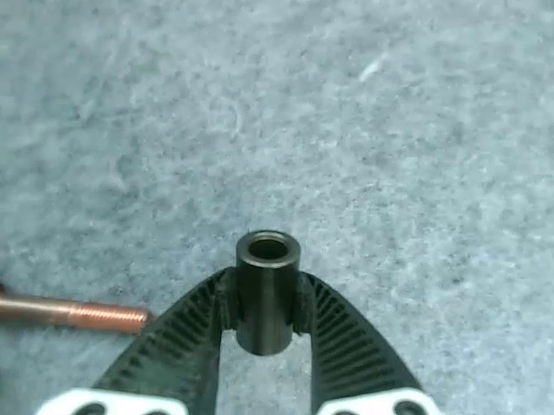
> From the viewpoint of this shot, is the point at x=280, y=67 under 20 cm away?
A) Yes B) No
A
> From the viewpoint of this shot, is the point at x=326, y=102 under 30 cm away?
A) Yes B) No
A
> From the viewpoint of this shot, is the point at x=294, y=131 under 20 cm away?
A) Yes B) No
A
> From the viewpoint of this shot, is the point at x=460, y=110 under 30 cm away?
A) No B) Yes
B
> From the viewpoint of this shot, is the point at x=347, y=144 under 9.6 cm away?
A) No B) Yes
A
> From the viewpoint of this shot, is the point at x=58, y=89 under 30 cm away?
A) No B) Yes
B
